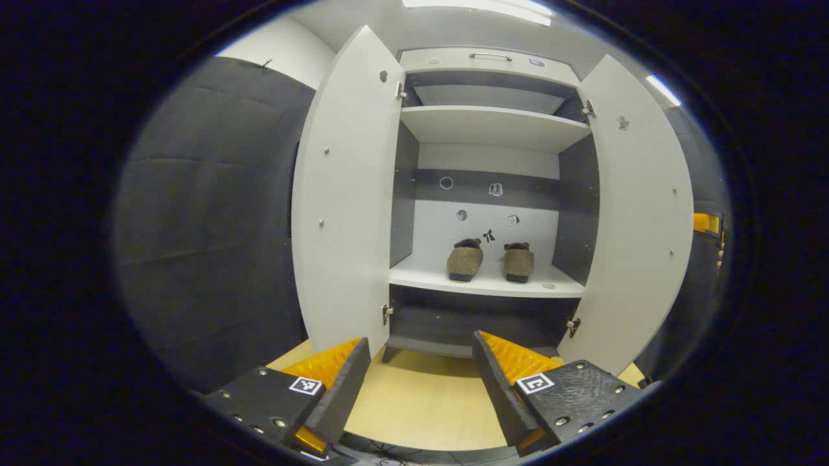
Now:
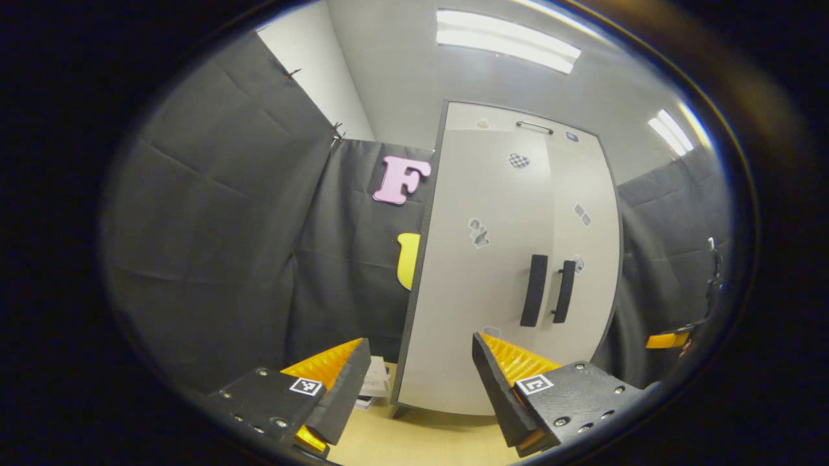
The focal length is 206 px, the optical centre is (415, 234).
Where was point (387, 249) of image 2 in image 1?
hidden
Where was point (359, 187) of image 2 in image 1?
hidden
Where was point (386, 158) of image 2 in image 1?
hidden
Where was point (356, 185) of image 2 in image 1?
hidden
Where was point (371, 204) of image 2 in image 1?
hidden
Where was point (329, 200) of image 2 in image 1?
hidden
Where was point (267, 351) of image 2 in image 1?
[283, 304]
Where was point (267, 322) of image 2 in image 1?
[281, 276]
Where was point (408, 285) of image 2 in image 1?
hidden
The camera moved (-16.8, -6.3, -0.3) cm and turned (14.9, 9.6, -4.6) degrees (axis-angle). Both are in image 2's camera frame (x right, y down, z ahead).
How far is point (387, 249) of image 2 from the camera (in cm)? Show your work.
Same point in image 1: hidden, so can't triangulate
Depth ≈ 101.0 cm
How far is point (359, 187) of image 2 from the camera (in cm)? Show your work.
Same point in image 1: hidden, so can't triangulate
Depth ≈ 109.1 cm
